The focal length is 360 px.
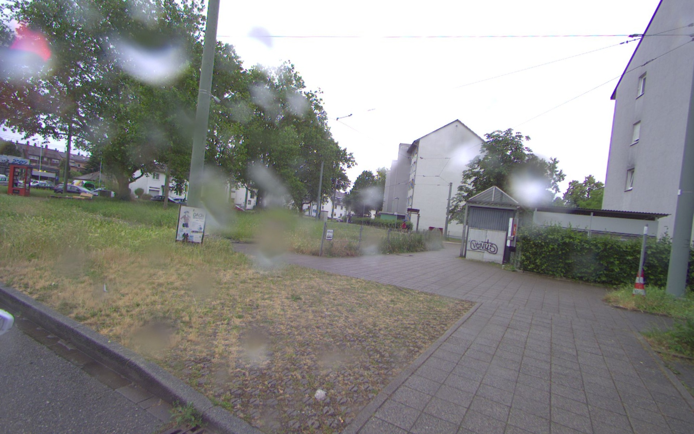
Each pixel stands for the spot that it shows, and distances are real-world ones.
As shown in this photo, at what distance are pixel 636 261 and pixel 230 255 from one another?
12.0 metres

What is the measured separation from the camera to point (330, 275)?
8.50 metres

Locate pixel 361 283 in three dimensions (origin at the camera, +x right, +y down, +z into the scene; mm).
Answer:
(283, 1202, 7834)

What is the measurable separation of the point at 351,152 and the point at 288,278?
41861 mm

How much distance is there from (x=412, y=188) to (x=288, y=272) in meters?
51.6

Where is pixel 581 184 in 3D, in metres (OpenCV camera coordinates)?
(46.02, -7.93, 70.54)

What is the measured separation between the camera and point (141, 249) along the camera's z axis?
767 centimetres

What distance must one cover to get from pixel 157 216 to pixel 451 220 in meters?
35.3

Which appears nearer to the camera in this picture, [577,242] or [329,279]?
[329,279]

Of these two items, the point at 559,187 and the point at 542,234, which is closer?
the point at 542,234

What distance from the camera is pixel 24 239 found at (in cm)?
662

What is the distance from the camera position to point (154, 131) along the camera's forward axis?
21512mm

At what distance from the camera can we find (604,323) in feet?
21.0

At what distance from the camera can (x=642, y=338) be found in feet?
18.8

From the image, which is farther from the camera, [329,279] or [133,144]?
[133,144]

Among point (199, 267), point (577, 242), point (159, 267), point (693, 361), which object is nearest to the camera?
point (693, 361)

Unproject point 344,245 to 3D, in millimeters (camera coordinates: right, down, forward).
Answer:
(-164, 680, 13163)

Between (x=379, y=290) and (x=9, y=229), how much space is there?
7.24 m

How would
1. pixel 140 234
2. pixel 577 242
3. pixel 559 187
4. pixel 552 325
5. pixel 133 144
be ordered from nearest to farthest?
pixel 552 325, pixel 140 234, pixel 577 242, pixel 133 144, pixel 559 187

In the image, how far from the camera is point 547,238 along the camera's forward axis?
12160 mm

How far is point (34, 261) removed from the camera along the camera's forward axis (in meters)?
5.98

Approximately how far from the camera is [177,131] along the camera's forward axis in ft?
71.7

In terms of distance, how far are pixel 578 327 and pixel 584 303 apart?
2.69 metres
